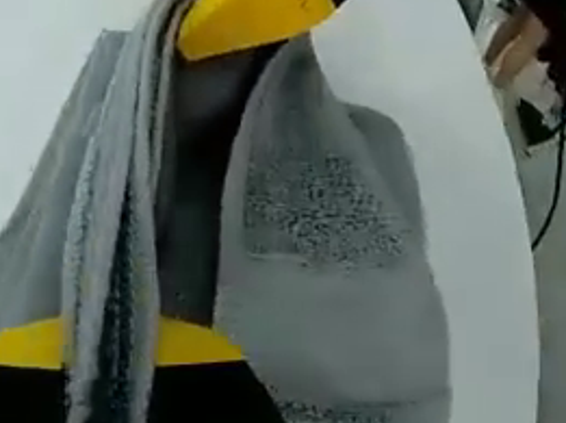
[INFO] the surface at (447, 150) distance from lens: 34.1 centimeters
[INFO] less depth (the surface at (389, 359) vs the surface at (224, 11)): the surface at (224, 11)
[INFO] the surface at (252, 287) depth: 17.6 centimeters
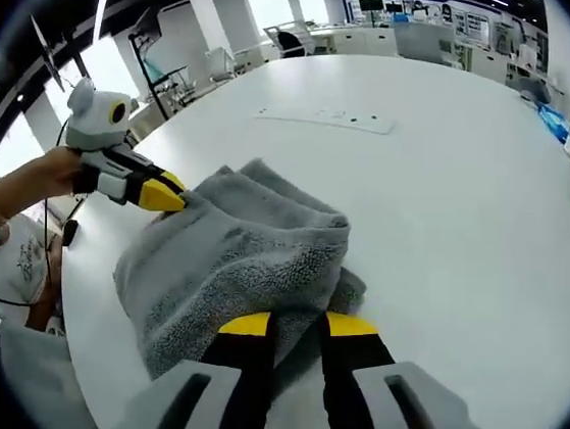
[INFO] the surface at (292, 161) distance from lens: 26.6 centimeters
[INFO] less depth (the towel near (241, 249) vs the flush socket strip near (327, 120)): the towel
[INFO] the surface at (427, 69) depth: 43.8 centimeters
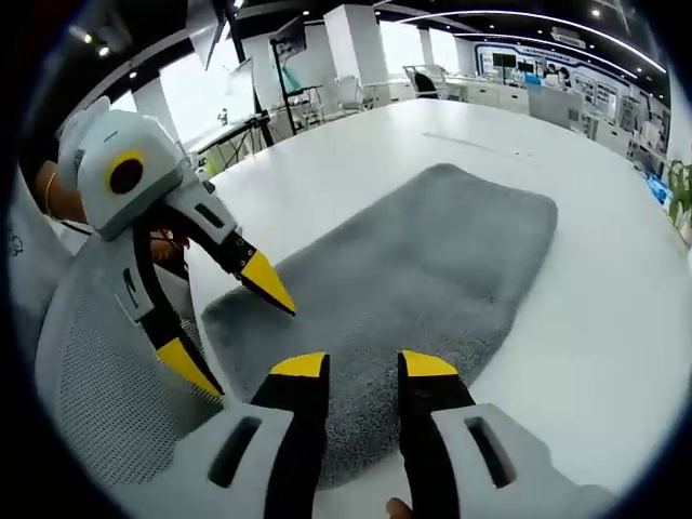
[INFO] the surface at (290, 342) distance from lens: 16.2 centimeters
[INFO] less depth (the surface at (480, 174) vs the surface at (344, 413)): the surface at (344, 413)
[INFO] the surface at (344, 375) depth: 13.8 centimeters
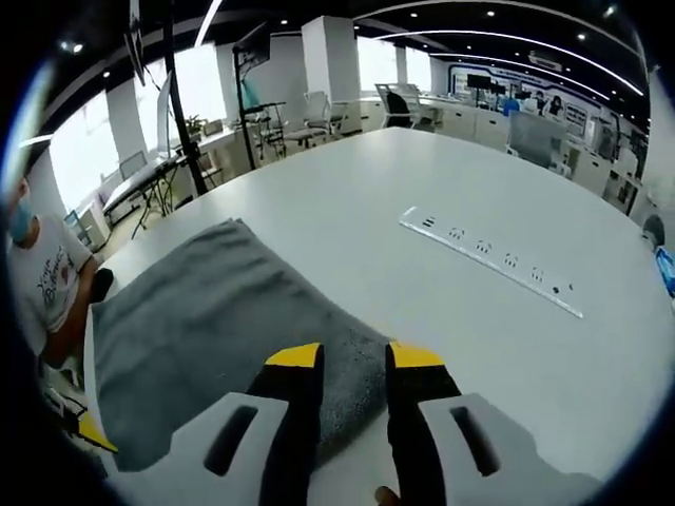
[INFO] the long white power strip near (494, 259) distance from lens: 23.1 centimeters
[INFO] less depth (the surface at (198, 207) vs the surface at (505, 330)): the surface at (505, 330)
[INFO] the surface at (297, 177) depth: 46.8 centimeters
